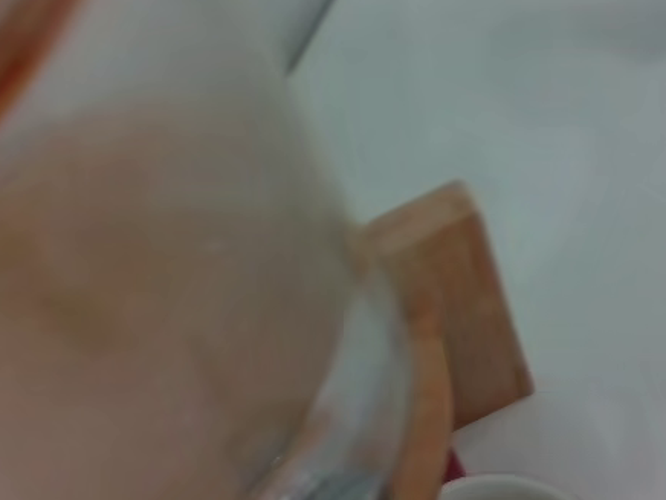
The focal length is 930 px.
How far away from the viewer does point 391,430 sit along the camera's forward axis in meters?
0.251

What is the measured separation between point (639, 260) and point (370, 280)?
0.567 ft

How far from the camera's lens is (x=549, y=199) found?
403 mm

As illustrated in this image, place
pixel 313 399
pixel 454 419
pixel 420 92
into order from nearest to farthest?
pixel 313 399
pixel 454 419
pixel 420 92

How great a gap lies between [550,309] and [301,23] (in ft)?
0.704

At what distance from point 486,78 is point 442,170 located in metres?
0.054

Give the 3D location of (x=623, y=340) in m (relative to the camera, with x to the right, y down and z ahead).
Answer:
(0.113, 0.035, 0.362)

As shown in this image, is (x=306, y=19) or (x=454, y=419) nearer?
(x=454, y=419)

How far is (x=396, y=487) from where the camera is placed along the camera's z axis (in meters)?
0.247

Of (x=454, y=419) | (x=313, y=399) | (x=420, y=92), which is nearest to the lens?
(x=313, y=399)

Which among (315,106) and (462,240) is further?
(315,106)

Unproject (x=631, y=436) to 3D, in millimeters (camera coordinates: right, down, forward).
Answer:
(109, 68, 343)

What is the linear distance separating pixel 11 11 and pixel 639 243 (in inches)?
12.37

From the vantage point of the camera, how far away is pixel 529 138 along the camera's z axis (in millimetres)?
423

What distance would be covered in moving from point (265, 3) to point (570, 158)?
0.171 meters

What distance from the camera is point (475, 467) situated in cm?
35.4

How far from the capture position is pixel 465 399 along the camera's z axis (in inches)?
13.58

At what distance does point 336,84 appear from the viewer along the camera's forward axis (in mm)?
476

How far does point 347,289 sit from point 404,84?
25.5 cm

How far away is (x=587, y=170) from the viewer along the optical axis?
0.405 m

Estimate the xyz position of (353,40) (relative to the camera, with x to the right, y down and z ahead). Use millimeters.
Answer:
(11, -109, 487)

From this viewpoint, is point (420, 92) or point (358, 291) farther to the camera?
point (420, 92)

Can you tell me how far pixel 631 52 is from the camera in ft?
1.403
